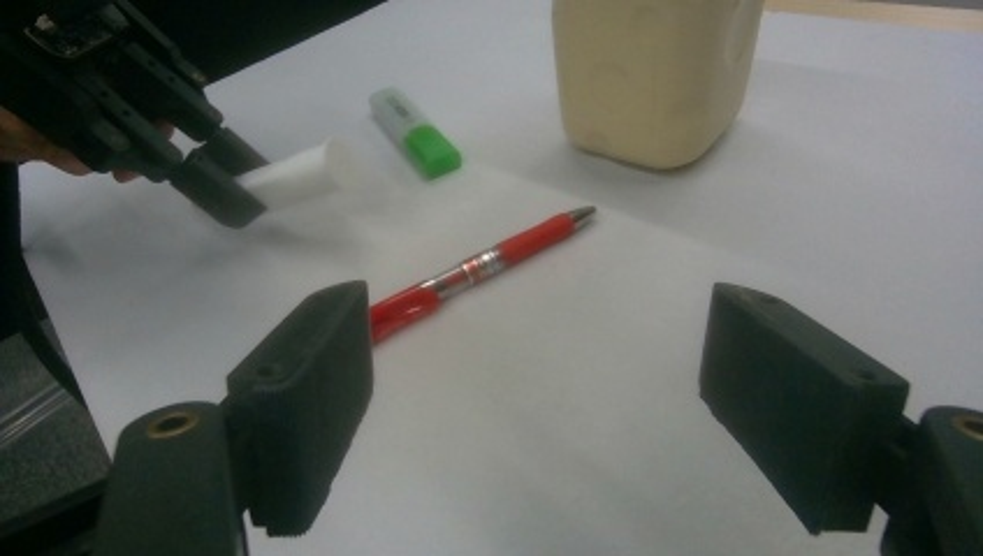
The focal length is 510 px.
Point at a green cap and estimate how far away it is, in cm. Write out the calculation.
Pixel: (434, 156)
Edge pixels: (417, 166), (444, 140)
Apparent size = √((444 − 417)² + (166 − 140)²) = 37 px
Real size ≈ 2.3 cm
Distance from the camera = focal length × real size / apparent size = 510 × 2.3 / 37 = 31.7 cm
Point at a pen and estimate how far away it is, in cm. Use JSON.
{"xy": [399, 309], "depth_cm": 21.9}
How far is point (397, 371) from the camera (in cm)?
20.7
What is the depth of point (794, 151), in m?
0.267
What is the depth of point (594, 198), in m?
0.266
